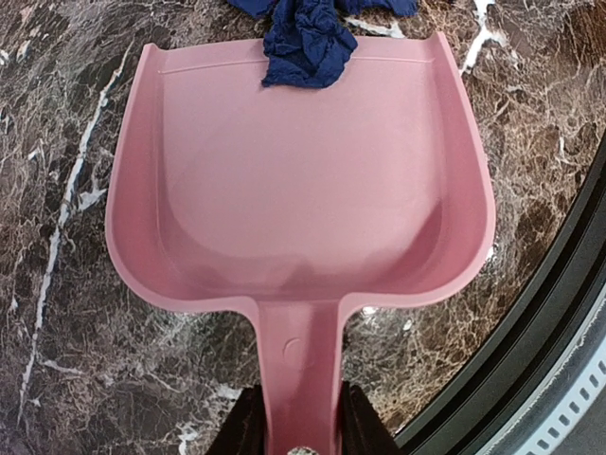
Tell me the distance between the spot at (562,318) and the spot at (537,110). I need it in m. Format: JSON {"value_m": 0.118}
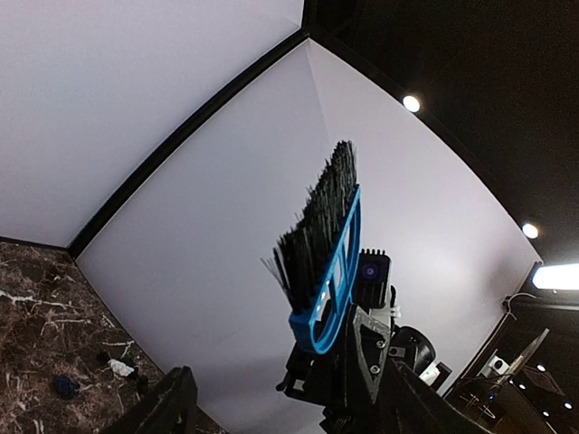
Tell me the distance between the spot at (365,242) and the spot at (504,133). I need it in m. Format: JSON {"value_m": 2.271}
